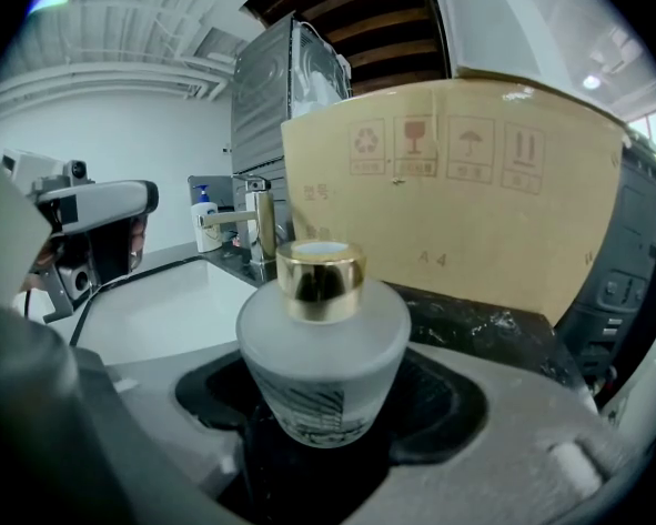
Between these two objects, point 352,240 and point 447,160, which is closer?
point 447,160

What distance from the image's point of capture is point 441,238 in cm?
18.1

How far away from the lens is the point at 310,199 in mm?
278

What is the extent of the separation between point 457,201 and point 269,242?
12.88 inches

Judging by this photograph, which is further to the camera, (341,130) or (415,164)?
(341,130)

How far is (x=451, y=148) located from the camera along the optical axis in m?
0.130

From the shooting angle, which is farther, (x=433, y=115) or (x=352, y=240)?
(x=352, y=240)

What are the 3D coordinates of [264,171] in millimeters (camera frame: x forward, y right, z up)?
(679, -291, 415)

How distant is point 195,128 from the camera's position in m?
1.404

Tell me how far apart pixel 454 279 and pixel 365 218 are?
0.149 meters

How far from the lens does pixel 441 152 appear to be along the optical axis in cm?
13.8

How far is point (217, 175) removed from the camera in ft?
5.602

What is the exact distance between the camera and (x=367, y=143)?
17.9 centimetres

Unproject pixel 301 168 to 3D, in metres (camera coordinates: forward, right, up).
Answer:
(0.258, -0.045, 0.160)

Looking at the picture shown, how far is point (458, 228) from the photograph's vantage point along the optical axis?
0.538 feet

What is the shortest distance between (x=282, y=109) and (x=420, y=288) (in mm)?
794

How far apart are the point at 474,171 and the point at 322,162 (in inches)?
7.90

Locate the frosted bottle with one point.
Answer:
[321, 347]
